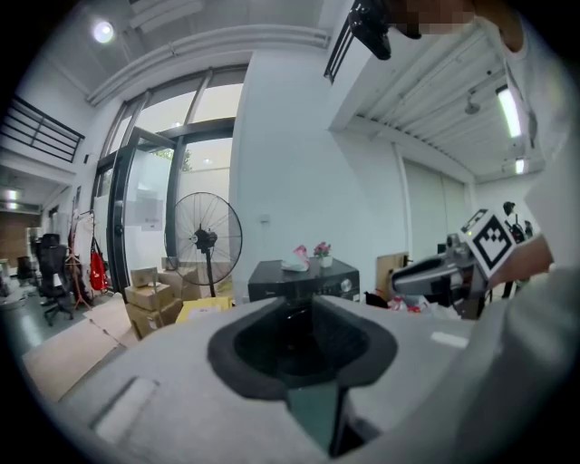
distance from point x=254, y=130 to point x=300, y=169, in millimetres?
I'd say 733 mm.

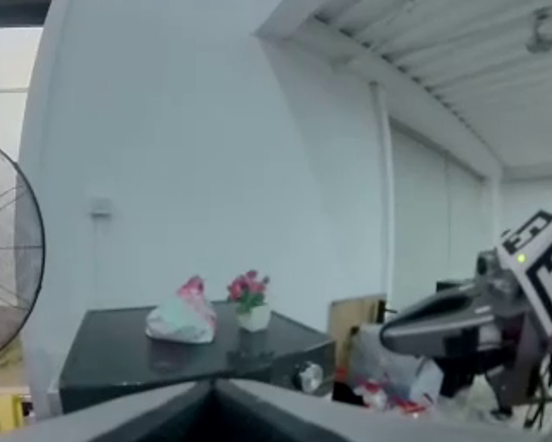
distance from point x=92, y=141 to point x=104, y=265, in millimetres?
I'd say 547 mm.

